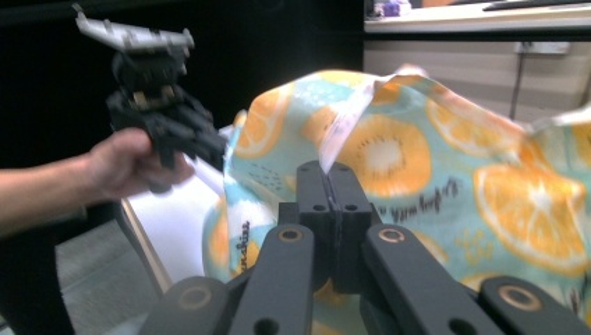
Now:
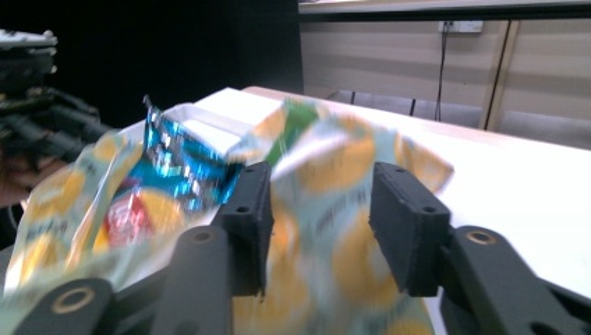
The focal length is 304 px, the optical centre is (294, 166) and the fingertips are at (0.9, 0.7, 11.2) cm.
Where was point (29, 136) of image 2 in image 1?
[180, 133]
